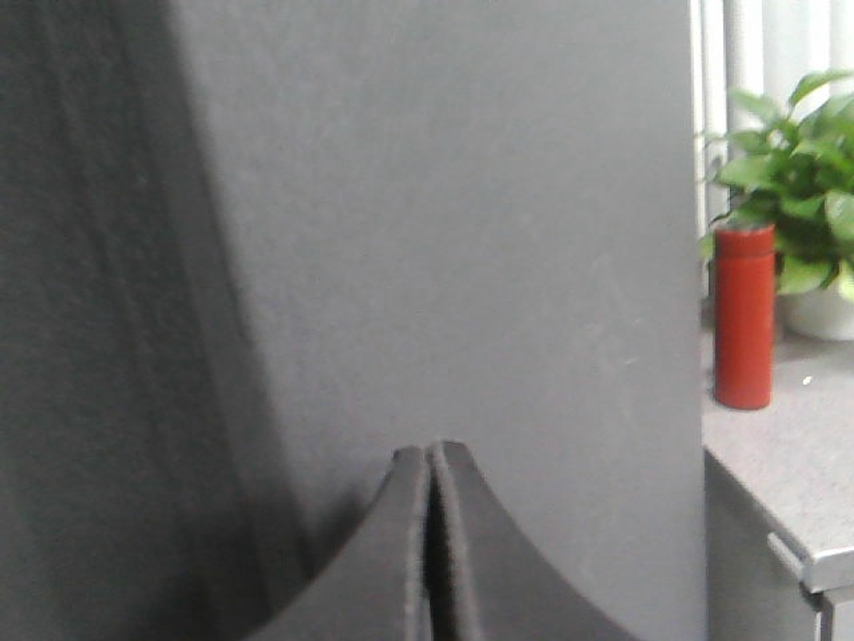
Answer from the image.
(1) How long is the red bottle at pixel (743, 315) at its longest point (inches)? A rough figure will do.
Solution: 8
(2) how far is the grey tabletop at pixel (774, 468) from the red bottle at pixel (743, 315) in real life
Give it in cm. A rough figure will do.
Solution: 17
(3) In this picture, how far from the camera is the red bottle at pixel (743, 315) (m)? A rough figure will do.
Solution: 0.72
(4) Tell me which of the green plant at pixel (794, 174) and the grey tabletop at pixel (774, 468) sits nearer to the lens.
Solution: grey tabletop
